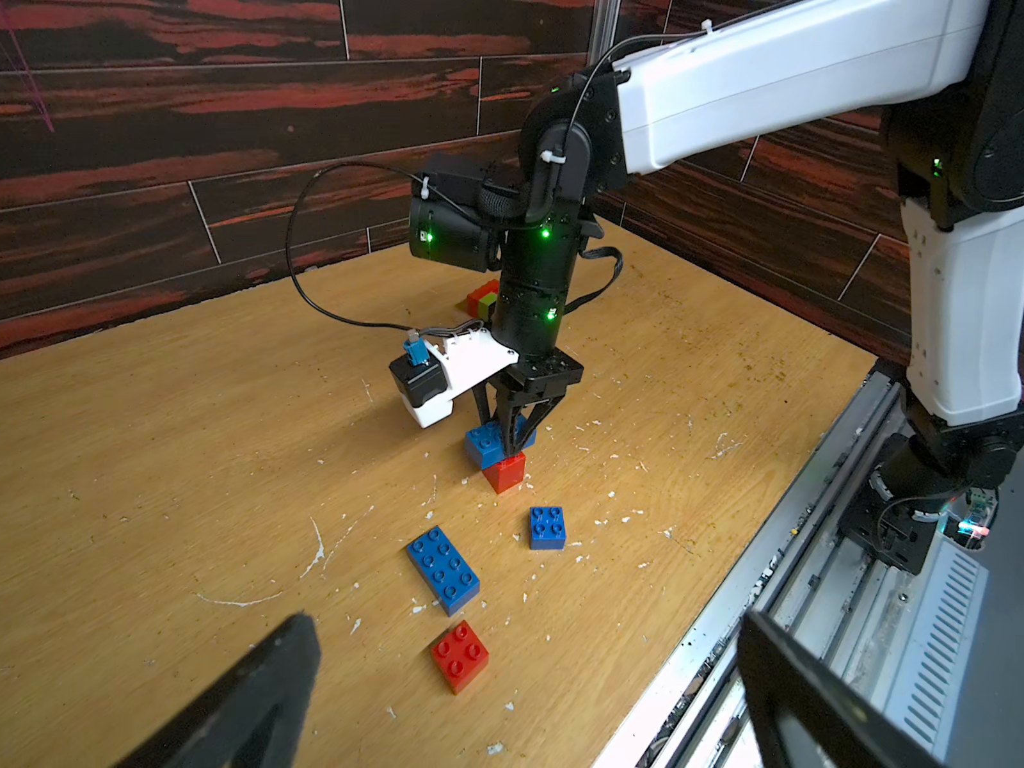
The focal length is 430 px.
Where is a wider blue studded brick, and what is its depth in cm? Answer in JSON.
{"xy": [448, 577], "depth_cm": 35.6}
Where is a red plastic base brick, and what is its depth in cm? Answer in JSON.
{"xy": [461, 657], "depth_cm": 31.7}
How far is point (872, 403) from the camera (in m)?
0.60
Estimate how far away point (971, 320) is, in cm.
31.4
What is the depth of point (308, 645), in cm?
9.2
